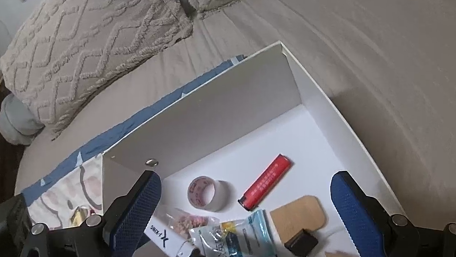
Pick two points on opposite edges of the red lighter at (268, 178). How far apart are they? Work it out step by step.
Physical span: about 7.9 cm
Edges: (243, 207), (287, 157)
Apparent span = sqrt((287 - 243)^2 + (207 - 157)^2) = 67 px
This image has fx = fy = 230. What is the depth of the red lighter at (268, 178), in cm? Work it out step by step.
Distance from the camera = focal length * physical span / apparent span = 230 * 7.9 / 67 = 27.1 cm
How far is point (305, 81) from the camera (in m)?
0.20
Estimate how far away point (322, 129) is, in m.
0.27
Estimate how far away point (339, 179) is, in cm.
10.2
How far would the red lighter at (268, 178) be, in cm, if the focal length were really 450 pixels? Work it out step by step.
Distance from the camera = focal length * physical span / apparent span = 450 * 7.9 / 67 = 53.1 cm
